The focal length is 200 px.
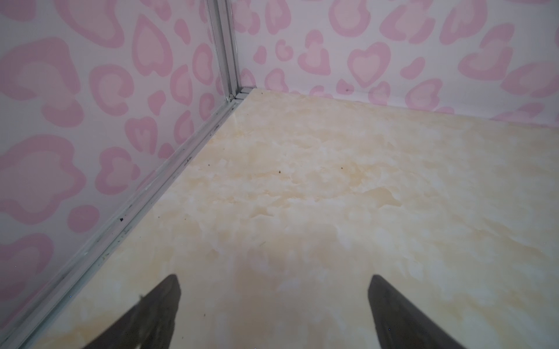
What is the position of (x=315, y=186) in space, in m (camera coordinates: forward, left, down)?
(0.254, -0.055, 0.015)

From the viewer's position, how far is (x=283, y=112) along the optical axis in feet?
1.223

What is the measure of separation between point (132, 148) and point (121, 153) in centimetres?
1.7

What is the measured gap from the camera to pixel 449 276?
7.04 inches

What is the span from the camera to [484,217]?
21.6 cm

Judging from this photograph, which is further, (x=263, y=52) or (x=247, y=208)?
(x=263, y=52)

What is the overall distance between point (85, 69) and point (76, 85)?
0.021 m

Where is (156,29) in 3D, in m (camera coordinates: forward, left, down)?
(0.294, 0.174, -0.204)

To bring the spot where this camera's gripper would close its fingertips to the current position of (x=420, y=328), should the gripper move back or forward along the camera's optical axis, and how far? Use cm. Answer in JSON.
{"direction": "back", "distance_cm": 3.2}

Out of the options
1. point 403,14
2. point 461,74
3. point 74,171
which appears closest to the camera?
point 74,171

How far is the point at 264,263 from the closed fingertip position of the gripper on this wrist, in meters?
0.103

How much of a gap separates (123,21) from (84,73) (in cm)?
8.4

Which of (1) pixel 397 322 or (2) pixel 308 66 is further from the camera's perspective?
(2) pixel 308 66

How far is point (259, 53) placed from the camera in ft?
1.413

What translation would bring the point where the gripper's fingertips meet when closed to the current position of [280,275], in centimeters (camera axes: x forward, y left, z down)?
(9.0, -0.8, 3.8)

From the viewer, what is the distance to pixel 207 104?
43.6cm

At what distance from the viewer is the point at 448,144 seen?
29.8 centimetres

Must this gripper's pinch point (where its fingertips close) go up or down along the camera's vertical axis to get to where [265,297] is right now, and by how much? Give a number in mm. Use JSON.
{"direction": "down", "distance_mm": 51}

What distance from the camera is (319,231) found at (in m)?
0.212

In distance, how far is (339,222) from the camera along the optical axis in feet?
0.718

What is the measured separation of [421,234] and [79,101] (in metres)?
0.405

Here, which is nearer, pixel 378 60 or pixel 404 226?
pixel 404 226

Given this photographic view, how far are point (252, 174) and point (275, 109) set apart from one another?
0.166 meters

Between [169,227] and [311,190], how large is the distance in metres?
0.172

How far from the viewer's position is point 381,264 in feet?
0.615

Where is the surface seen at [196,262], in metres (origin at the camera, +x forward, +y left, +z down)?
(0.194, 0.075, 0.082)

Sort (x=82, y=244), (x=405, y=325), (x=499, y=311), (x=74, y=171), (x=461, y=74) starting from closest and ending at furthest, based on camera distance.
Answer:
(x=405, y=325)
(x=499, y=311)
(x=74, y=171)
(x=82, y=244)
(x=461, y=74)
